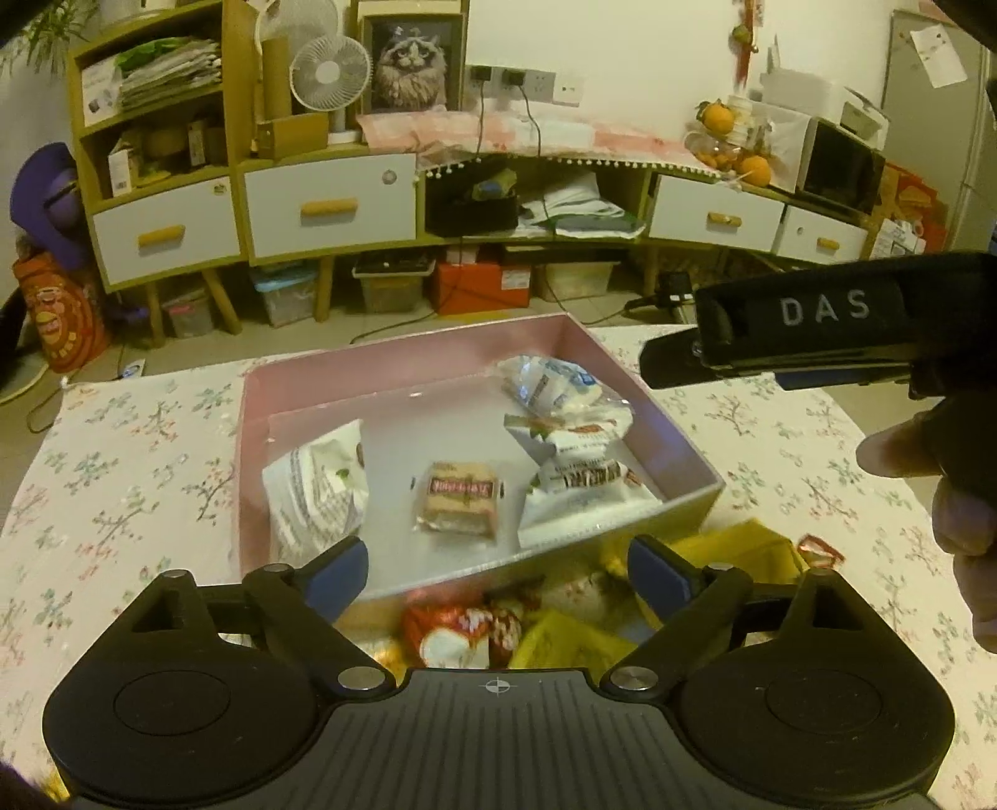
Which way, up or down in the image, would the small brown biscuit pack have to slide to end up at the pink open box at (399, 368)?
=> up
Tell me if the pink open box at (399, 368) is up or down from the white bag at (318, 493) in this photo.
=> up
quick depth q: does the white bag at (318, 493) need to go farther from the cam or closer to the cam to get to the pink open box at (399, 368)?
=> farther
Quick check: is the small brown biscuit pack more than 1.9 cm wide? Answer yes or no.
=> yes
